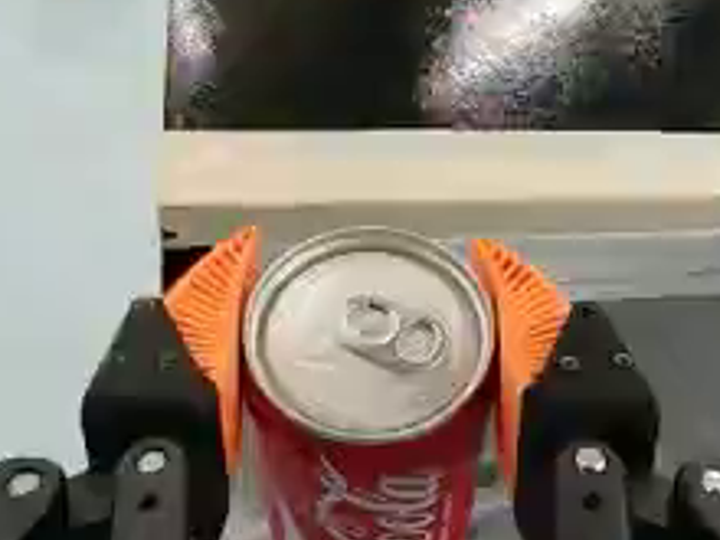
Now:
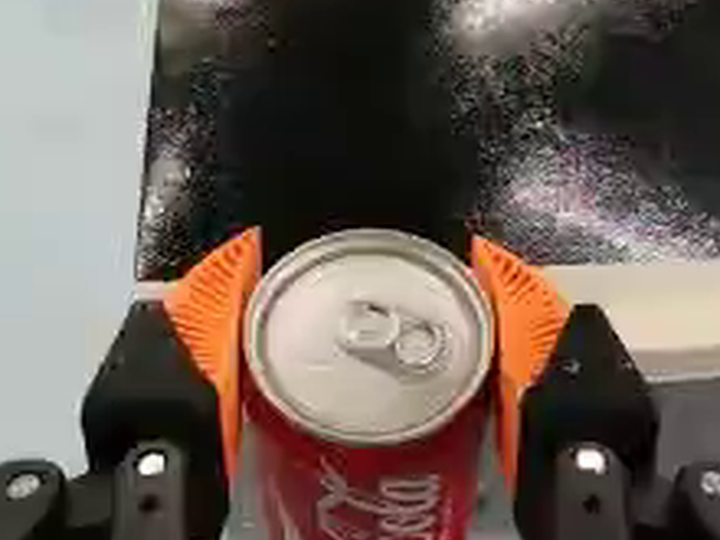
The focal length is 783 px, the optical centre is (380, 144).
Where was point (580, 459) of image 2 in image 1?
on the gripper
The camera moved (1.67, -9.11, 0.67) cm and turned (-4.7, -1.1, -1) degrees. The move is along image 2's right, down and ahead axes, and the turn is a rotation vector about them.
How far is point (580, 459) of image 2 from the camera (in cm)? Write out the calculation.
Same point in image 1: it moves with the camera, so can't triangulate
Depth ≈ 12.8 cm
